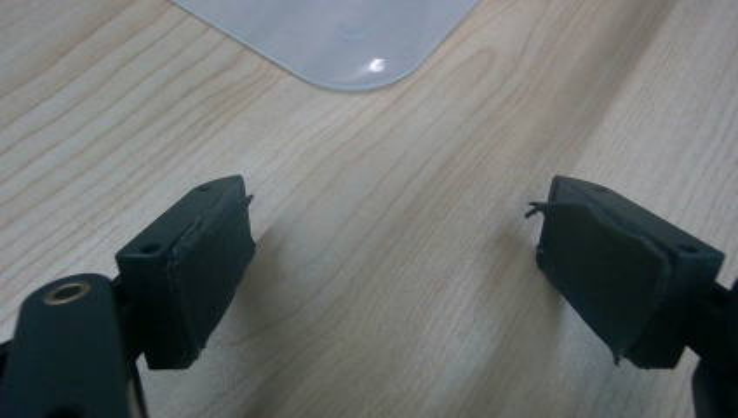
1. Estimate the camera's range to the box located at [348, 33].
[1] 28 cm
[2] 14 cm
2
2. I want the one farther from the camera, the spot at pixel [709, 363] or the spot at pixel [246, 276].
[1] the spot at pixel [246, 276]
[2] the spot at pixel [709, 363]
1
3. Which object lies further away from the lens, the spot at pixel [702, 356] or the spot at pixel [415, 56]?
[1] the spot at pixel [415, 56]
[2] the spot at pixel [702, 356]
1
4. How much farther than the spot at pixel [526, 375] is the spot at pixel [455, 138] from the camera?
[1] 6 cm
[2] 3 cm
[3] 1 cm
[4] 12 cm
2
